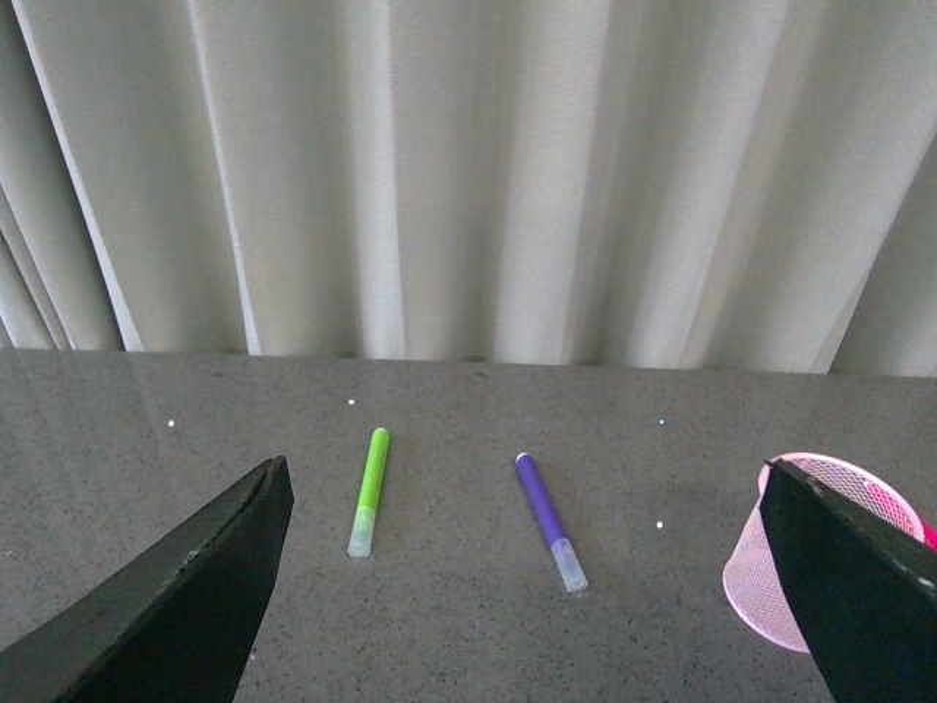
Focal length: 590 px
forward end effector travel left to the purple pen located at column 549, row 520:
25.5 centimetres
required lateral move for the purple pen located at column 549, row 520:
right
